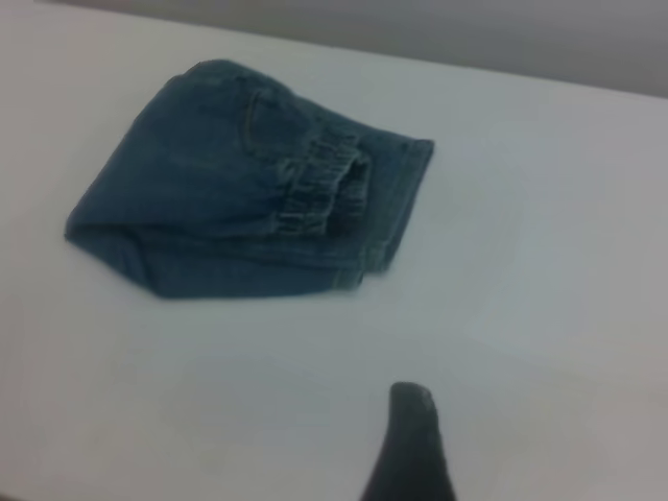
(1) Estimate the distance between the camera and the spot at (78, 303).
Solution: 517 mm
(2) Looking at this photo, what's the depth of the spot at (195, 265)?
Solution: 524 mm
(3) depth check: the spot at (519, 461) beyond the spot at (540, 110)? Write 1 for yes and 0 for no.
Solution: 0
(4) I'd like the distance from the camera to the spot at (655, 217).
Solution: 586 mm
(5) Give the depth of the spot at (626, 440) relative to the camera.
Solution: 448 mm
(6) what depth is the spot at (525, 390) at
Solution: 472 mm
